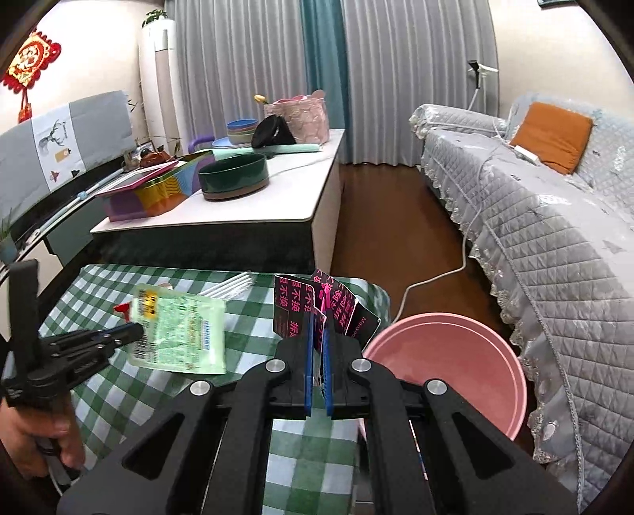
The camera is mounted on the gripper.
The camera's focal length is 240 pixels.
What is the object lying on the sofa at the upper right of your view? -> It is an orange cushion.
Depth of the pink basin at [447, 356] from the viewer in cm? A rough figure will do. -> In camera coordinates, the pink basin at [447, 356] has a depth of 35 centimetres.
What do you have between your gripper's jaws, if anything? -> Black cards with pink print
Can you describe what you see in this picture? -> A black gripper reaches over a green and white checked cloth in a living room with a quilted grey sofa, a pink basin and a white-topped table holding bowls and baskets.
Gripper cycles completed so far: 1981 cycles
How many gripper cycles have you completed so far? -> I have completed 1981 gripper cycles so far.
